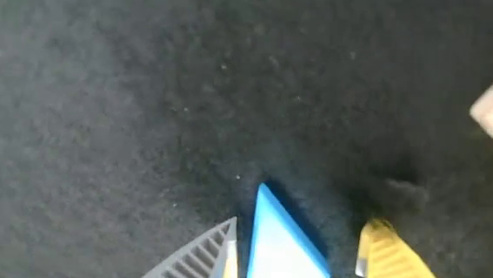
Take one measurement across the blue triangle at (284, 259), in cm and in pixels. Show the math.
Actual size ≈ 2.3 cm
Opposite edges: (250, 255), (327, 265)
Size in pixels = sqrt((327 - 250)^2 + (265 - 255)^2) = 78 px
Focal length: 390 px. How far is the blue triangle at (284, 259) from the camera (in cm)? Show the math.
Depth = focal length * actual size / size in pixels = 390 * 2.3 / 78 = 11.5 cm
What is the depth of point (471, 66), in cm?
9.2
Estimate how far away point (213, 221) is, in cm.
11.2
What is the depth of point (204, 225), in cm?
11.2
